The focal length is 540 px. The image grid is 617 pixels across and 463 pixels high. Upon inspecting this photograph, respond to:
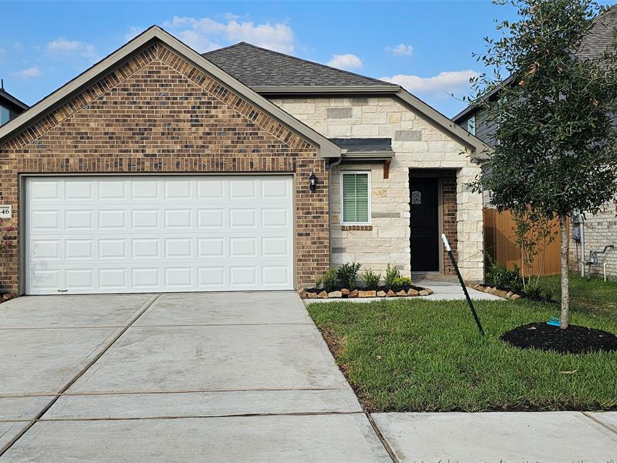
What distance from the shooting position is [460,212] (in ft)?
41.9

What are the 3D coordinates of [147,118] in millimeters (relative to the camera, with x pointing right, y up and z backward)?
(-3246, 2284, -10758)

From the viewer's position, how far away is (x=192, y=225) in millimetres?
11046

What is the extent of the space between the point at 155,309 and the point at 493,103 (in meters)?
6.12

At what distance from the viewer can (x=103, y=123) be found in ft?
35.0

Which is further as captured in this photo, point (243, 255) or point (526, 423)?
point (243, 255)

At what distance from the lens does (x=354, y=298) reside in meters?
10.4

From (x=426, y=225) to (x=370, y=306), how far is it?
5116 millimetres

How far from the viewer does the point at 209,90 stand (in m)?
10.9

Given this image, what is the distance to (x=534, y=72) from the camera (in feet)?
21.4

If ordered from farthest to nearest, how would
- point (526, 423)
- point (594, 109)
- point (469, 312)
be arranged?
point (469, 312), point (594, 109), point (526, 423)

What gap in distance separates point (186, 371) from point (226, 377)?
488mm

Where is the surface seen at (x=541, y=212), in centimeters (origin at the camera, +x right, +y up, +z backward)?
(291, 23, -690)

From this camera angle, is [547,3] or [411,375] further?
[547,3]

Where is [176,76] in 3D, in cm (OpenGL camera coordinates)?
(-269, 314, -1085)

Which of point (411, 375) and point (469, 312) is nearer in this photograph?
point (411, 375)

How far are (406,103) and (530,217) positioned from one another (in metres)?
6.31

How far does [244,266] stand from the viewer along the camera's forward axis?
1115cm

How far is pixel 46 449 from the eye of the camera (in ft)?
12.2

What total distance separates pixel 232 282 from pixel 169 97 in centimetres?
397

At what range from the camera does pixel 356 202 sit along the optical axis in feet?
40.0

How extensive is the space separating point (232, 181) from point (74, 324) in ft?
14.7

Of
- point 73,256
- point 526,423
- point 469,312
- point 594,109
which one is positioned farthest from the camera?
point 73,256
